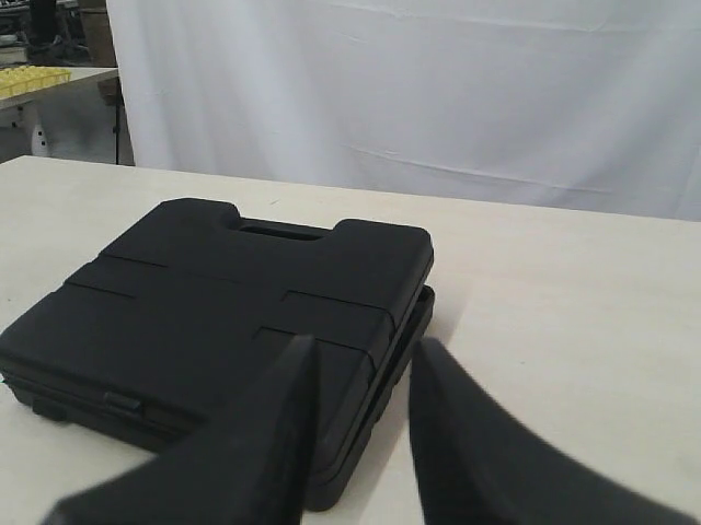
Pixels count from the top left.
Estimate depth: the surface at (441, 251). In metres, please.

About 0.597 m.

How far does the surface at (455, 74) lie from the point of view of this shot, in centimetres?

About 91.7 cm.

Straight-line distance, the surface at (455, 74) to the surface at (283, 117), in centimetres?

About 32.8 cm.

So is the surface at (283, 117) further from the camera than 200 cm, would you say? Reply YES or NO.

NO.

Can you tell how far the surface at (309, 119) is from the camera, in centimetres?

About 102.0 cm.

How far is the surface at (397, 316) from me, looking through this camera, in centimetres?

About 37.6 cm.

